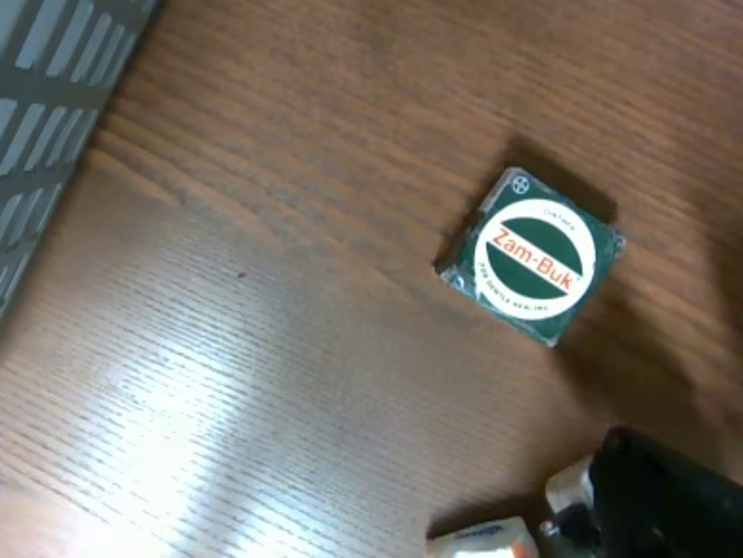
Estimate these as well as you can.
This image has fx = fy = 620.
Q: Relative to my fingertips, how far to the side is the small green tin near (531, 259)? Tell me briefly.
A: Probably 114 millimetres to the right.
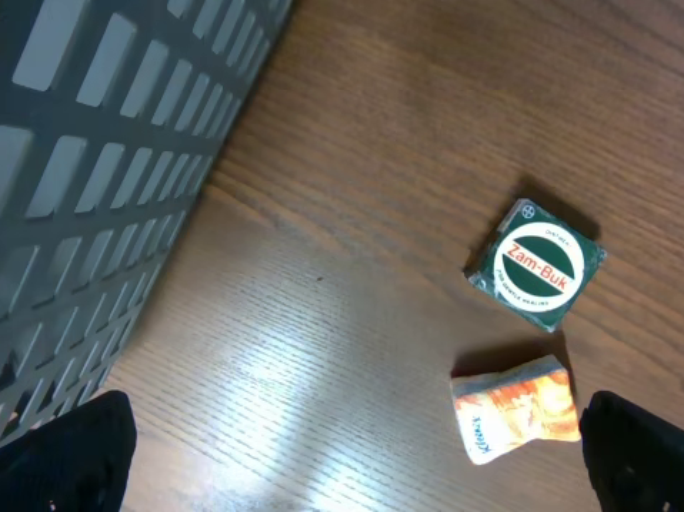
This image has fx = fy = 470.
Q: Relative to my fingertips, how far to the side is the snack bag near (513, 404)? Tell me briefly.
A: Probably 100 millimetres to the right.
